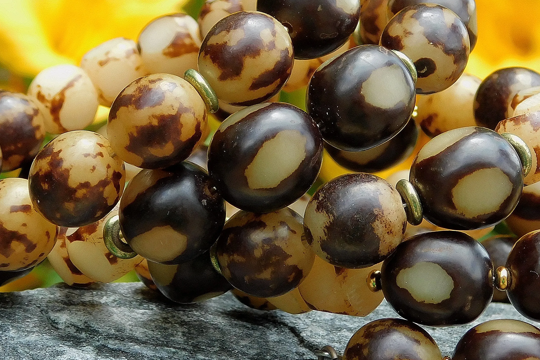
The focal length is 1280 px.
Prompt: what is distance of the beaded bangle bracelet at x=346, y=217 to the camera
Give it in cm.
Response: From the look of it, the beaded bangle bracelet at x=346, y=217 is 14.6 centimeters from the camera.

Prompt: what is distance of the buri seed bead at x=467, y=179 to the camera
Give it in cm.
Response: From the look of it, the buri seed bead at x=467, y=179 is 14.7 centimeters from the camera.

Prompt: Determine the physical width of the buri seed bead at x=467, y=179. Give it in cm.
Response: The buri seed bead at x=467, y=179 measures 1.2 centimeters across.

